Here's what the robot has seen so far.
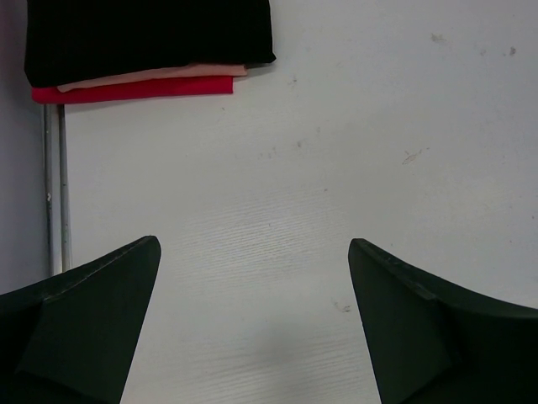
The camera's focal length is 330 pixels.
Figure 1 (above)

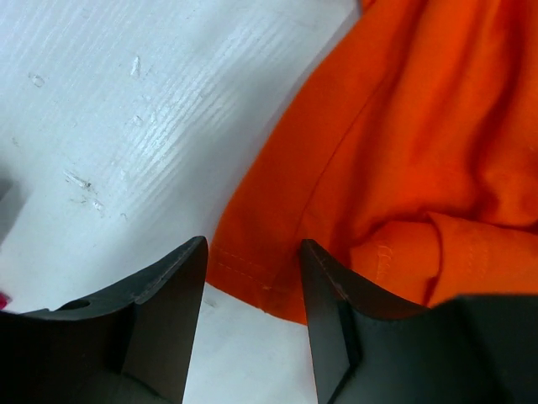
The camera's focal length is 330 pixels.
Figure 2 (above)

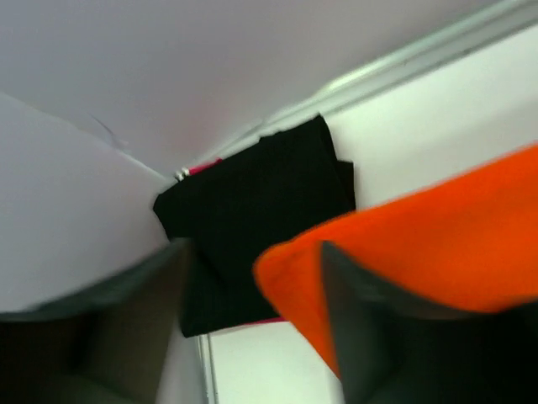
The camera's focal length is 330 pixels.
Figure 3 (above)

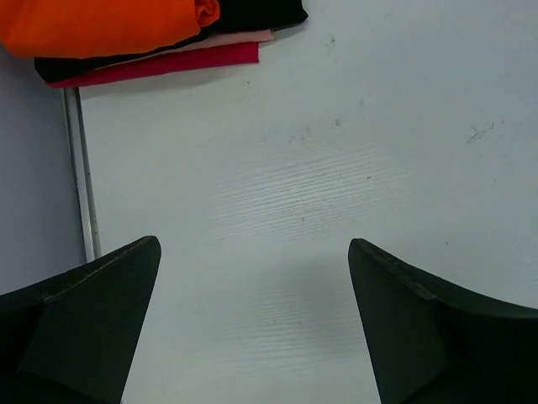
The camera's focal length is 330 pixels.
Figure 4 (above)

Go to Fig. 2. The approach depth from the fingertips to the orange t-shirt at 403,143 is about 2 centimetres.
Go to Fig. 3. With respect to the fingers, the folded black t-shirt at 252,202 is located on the left.
